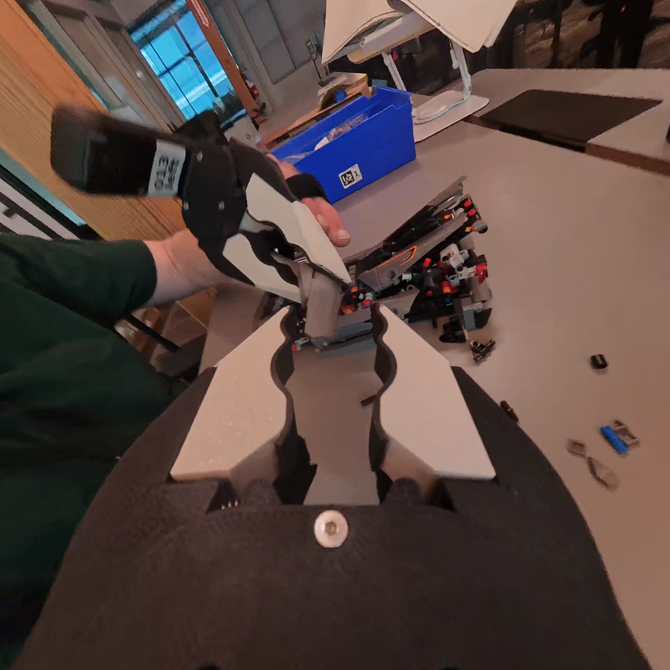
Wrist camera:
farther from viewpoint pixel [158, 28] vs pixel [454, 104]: pixel [158, 28]
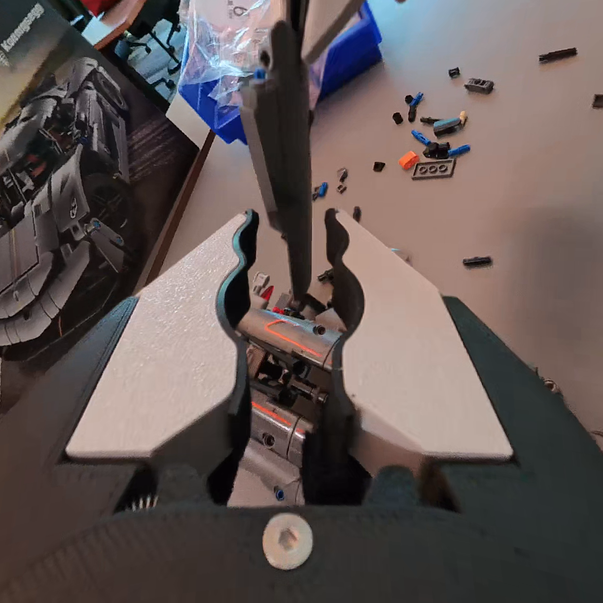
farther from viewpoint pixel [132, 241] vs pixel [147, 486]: pixel [132, 241]
